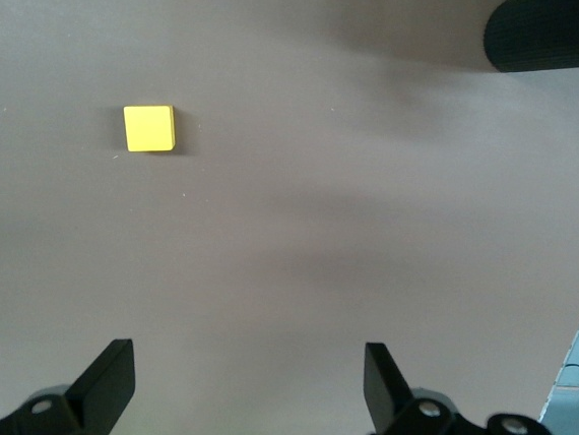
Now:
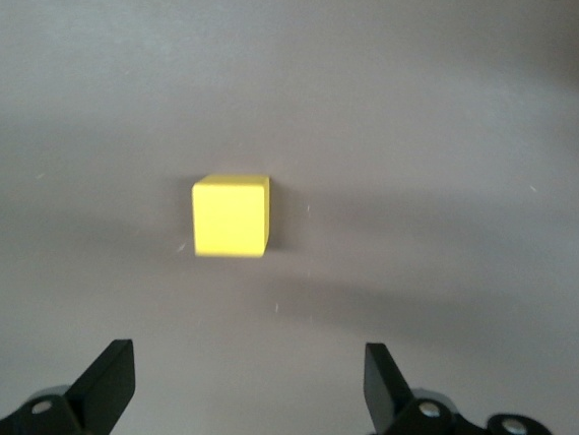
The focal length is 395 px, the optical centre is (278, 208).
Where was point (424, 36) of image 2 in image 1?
[261, 16]
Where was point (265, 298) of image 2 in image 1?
[176, 188]
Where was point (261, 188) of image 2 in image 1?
[167, 107]
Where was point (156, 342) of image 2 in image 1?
[101, 227]
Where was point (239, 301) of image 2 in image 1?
[158, 192]
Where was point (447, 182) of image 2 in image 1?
[283, 106]
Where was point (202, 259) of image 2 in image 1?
[131, 164]
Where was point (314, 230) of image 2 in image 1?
[204, 140]
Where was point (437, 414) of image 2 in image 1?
on the gripper
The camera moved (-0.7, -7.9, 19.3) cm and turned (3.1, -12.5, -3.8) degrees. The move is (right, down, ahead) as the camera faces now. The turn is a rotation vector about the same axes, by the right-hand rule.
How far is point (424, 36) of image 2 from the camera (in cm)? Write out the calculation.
Same point in image 1: (261, 16)
Lens distortion: small
With the camera's turn undone = (261, 16) rotated by (-3.1, 12.5, 3.8) degrees = (359, 41)
Shift in x = 359 − 424 = -65 px
Pixels from centre = 359 − 278 = 81 px
Depth = (focal length × move right − pixels from centre × move ahead) / shift = (395 × (-0.7) − 81 × 19.3) / (-65) = (-276.5 − 1563.3) / (-65) = -1839.8 / (-65) = 28.3 cm
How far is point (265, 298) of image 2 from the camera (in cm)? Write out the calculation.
Same point in image 1: (176, 188)
Lens distortion: small
With the camera's turn undone = (176, 188) rotated by (-3.1, 12.5, 3.8) degrees = (265, 206)
Shift in y = 206 − 298 = -92 px
Pixels from centre = 206 − 208 = -2 px
Depth = (focal length × move down − pixels from centre × move ahead) / shift = (395 × (-7.9) − (-2) × 19.3) / (-92) = (-3120.5 − (-38.6)) / (-92) = -3081.9 / (-92) = 33.5 cm
